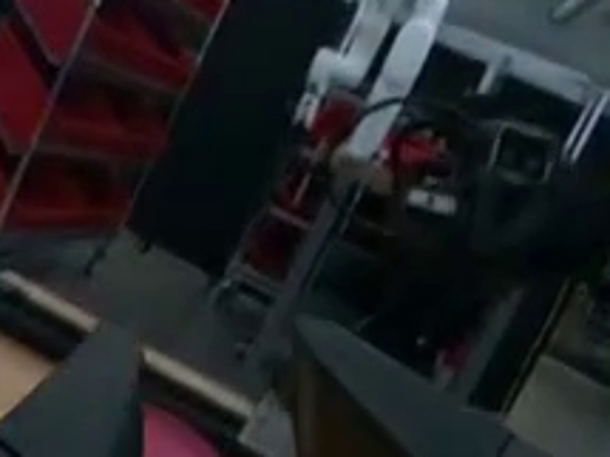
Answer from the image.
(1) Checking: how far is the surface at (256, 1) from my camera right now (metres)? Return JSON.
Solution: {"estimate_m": 3.984}
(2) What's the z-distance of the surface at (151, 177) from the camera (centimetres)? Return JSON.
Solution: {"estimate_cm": 392.6}
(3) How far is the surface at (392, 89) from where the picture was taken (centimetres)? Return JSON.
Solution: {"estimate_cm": 272.4}
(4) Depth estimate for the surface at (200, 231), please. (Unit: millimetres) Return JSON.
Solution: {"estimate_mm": 3960}
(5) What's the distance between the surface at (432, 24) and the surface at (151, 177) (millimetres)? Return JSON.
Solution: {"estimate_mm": 1622}
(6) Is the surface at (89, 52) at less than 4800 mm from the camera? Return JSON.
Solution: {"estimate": true}
